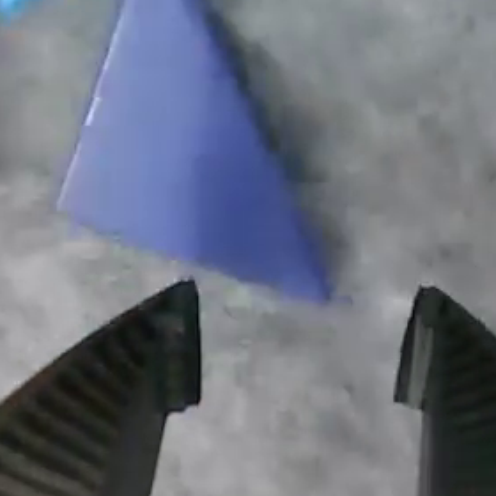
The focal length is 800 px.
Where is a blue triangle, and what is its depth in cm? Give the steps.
Location: (174, 174)
Opposite edges: (62, 191), (248, 105)
Size in the image = sqrt((248 - 62)**2 + (191 - 105)**2) = 205 px
Actual size ~ 3.3 cm
Distance from the camera = focal length * actual size / size in the image = 800 * 3.3 / 205 = 12.9 cm
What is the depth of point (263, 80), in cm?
11.9
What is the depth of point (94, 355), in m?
0.106
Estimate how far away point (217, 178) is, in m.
0.121
